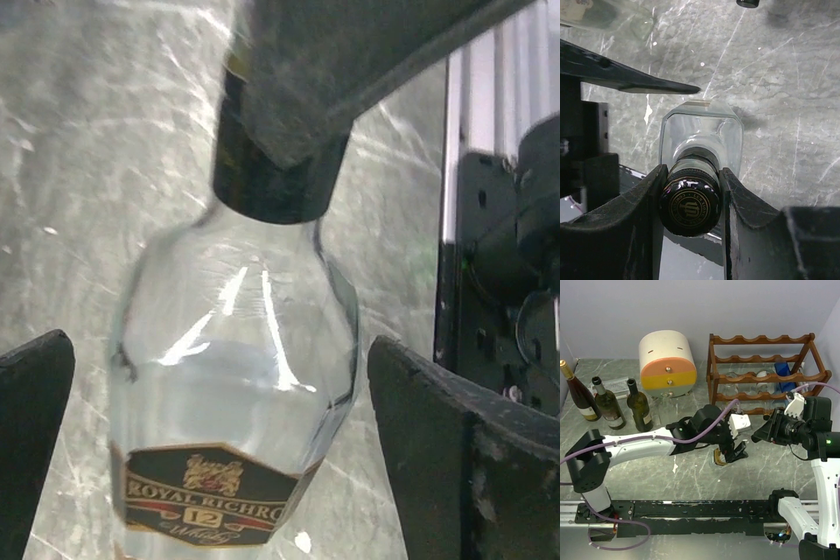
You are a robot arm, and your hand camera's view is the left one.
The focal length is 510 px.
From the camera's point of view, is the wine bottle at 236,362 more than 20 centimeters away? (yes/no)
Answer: no
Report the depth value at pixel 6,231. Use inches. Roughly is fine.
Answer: Around 13 inches.
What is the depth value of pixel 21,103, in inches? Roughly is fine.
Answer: It's about 15 inches away.
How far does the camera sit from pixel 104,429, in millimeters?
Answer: Maybe 303 millimeters.
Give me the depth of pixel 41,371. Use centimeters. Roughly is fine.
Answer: Maybe 12 centimeters.
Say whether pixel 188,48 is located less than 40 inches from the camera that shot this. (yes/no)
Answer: yes
